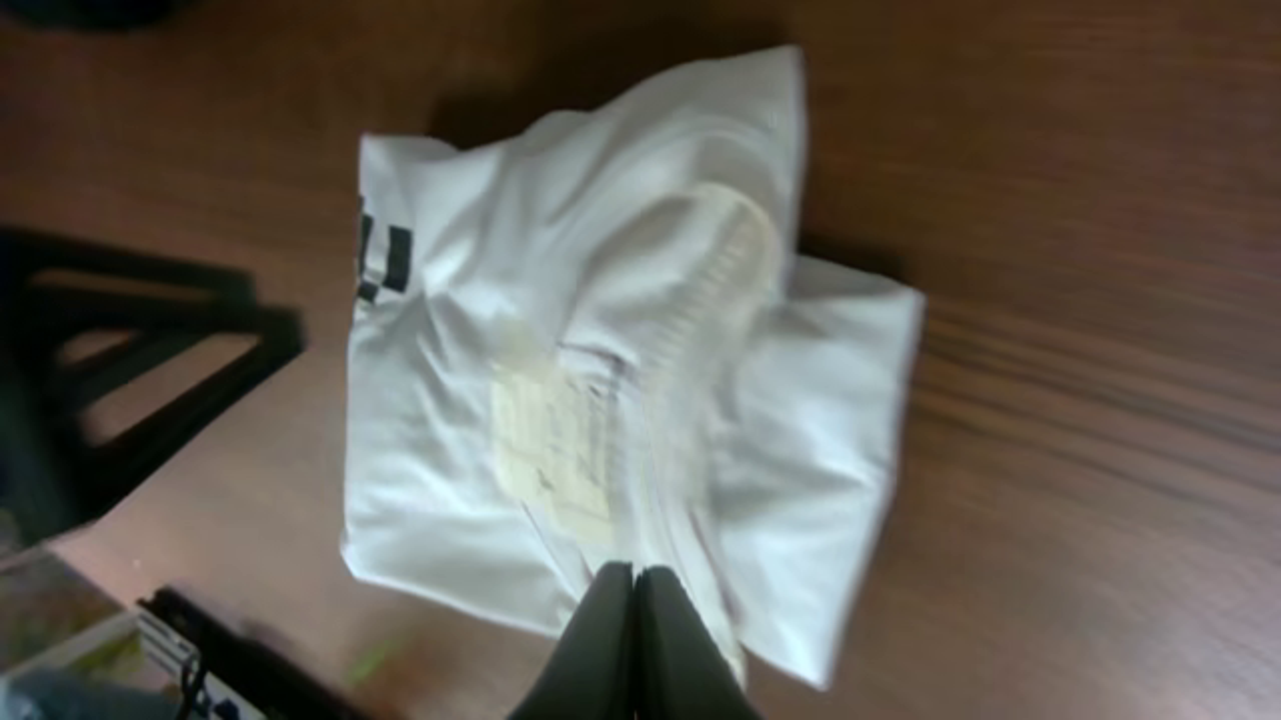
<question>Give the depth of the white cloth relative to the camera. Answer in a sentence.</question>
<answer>The camera sees the white cloth at a depth of 0.189 m.</answer>
